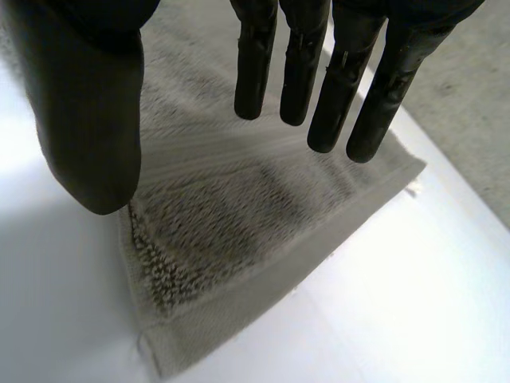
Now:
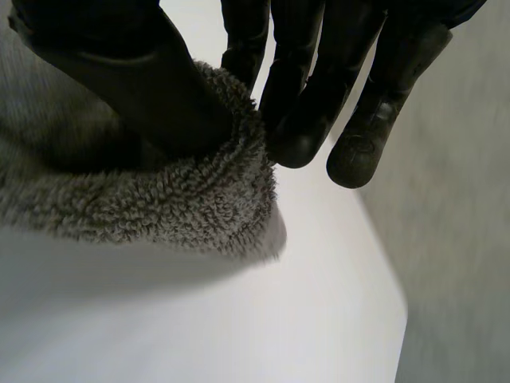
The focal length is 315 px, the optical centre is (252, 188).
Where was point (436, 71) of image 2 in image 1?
out of view
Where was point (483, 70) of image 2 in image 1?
out of view
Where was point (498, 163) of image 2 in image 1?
out of view
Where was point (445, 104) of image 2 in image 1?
out of view
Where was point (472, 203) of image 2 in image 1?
out of view
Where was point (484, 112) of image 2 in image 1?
out of view
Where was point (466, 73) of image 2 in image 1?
out of view
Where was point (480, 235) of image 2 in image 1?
out of view
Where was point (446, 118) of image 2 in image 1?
out of view
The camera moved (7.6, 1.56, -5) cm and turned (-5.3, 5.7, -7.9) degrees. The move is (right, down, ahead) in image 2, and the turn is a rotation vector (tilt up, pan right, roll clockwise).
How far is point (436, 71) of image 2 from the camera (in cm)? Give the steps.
Match in image 1: out of view, so can't triangulate
Depth by eye ≈ 56.3 cm
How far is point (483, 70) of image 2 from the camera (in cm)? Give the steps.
Match in image 1: out of view, so can't triangulate
Depth by eye ≈ 52.5 cm
